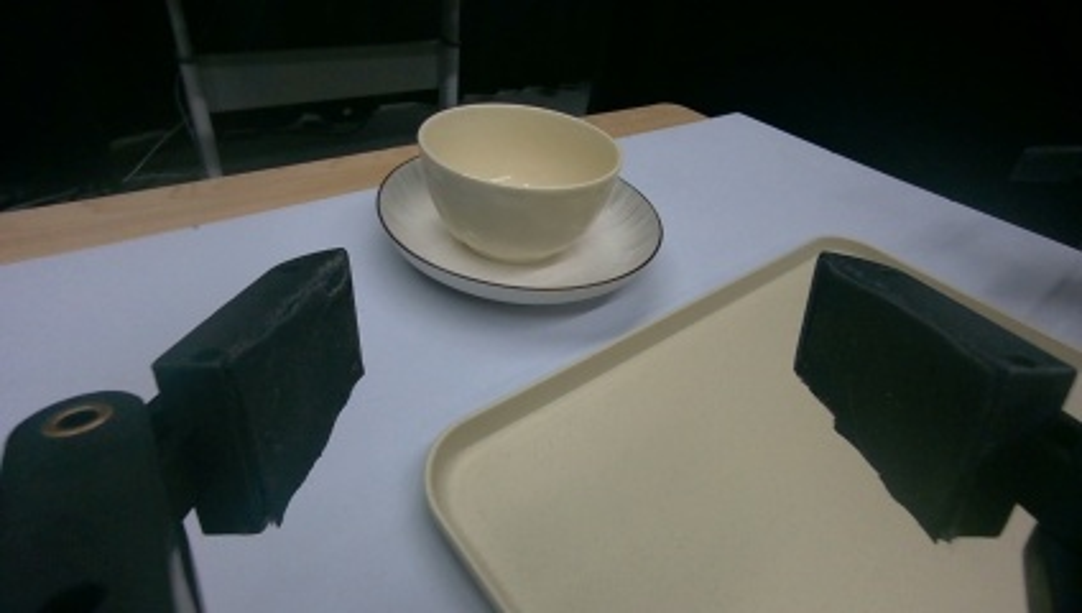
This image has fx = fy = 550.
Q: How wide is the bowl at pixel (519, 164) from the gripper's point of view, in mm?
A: Something like 104 mm.
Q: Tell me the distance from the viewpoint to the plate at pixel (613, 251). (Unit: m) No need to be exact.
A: About 0.37 m.
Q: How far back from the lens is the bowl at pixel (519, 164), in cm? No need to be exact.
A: About 38 cm from the camera.
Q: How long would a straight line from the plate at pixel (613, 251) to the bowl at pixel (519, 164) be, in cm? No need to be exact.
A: Best guess: 9 cm.
